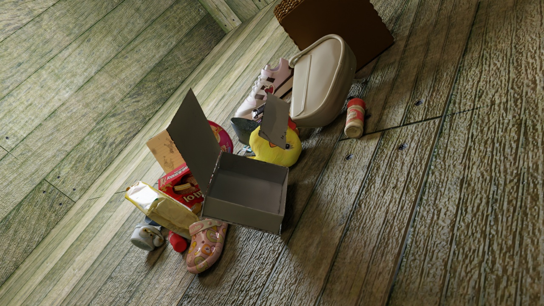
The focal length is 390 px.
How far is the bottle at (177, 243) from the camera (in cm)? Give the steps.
Opposite edges: (168, 236), (187, 247)
Actual size ~ 5.9 cm
Apparent size = sqrt((187 - 168)**2 + (247 - 236)**2) = 22 px
Distance from the camera = focal length * actual size / apparent size = 390 * 5.9 / 22 = 104.6 cm
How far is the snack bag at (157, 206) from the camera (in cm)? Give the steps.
Opposite edges: (127, 188), (190, 225)
Actual size ~ 19.7 cm
Apparent size = sqrt((190 - 127)**2 + (225 - 188)**2) = 73 px
Distance from the camera = focal length * actual size / apparent size = 390 * 19.7 / 73 = 105.2 cm
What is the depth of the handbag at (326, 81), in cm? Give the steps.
Opposite edges: (323, 36), (322, 127)
Actual size ~ 23.5 cm
Apparent size = sqrt((323 - 322)**2 + (127 - 36)**2) = 91 px
Distance from the camera = focal length * actual size / apparent size = 390 * 23.5 / 91 = 100.7 cm
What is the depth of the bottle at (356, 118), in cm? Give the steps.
Opposite edges: (357, 97), (353, 138)
Actual size ~ 9.2 cm
Apparent size = sqrt((357 - 353)**2 + (138 - 97)**2) = 41 px
Distance from the camera = focal length * actual size / apparent size = 390 * 9.2 / 41 = 87.5 cm
